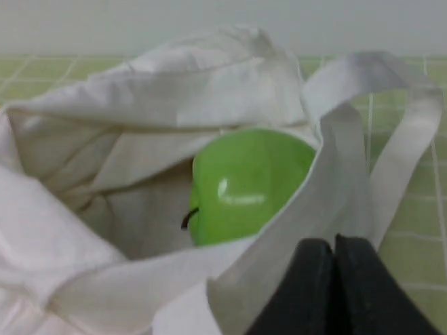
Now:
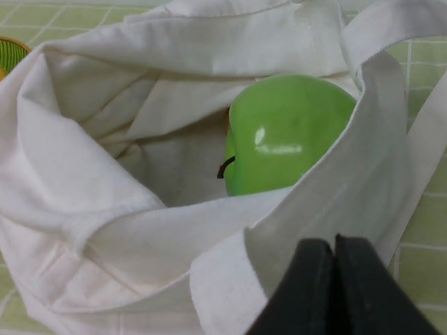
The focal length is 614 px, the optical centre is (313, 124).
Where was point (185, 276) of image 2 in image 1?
[149, 327]
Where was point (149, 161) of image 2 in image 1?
[114, 212]
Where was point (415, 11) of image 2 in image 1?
[370, 67]
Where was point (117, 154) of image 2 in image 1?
[81, 206]
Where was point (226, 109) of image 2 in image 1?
[190, 161]
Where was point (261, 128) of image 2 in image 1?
[224, 180]
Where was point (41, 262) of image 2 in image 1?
[4, 321]
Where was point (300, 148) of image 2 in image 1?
[262, 198]
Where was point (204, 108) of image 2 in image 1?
[169, 158]
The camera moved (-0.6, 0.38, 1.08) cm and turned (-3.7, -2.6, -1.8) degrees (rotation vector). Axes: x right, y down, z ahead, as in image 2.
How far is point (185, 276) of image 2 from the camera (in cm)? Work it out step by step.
In image 1: (149, 327)
Lens distortion: small
With the camera's turn undone = (149, 327) rotated by (3.7, 2.6, 1.8) degrees = (176, 277)
Shift in x = 176 - 185 = -9 px, too small to triangulate
Depth by eye ≈ 25.0 cm
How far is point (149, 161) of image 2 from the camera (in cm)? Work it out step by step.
In image 1: (114, 212)
Lens distortion: small
With the camera's turn undone = (114, 212) rotated by (3.7, 2.6, 1.8) degrees = (144, 165)
Shift in x = 144 - 149 = -5 px, too small to triangulate
Depth by eye ≈ 37.5 cm
